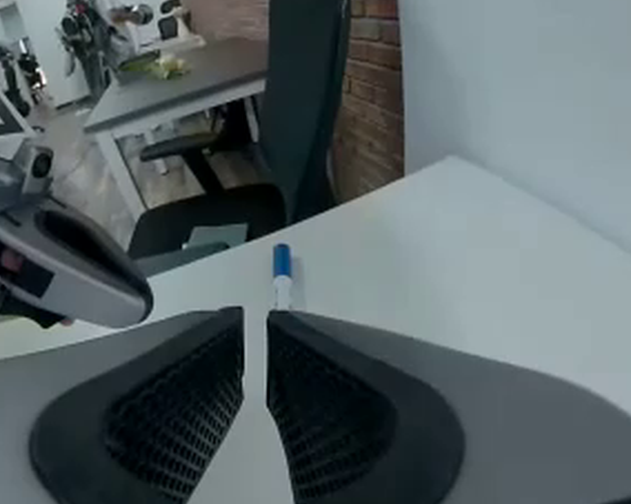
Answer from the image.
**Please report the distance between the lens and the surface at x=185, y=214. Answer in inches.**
38.5 inches.

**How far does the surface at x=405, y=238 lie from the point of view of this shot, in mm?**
315 millimetres.

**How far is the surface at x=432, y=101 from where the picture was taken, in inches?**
15.8 inches.

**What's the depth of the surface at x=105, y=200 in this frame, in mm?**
1941 millimetres.

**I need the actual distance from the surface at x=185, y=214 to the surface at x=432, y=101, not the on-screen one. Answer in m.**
0.805 metres.

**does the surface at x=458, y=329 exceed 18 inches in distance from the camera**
No.

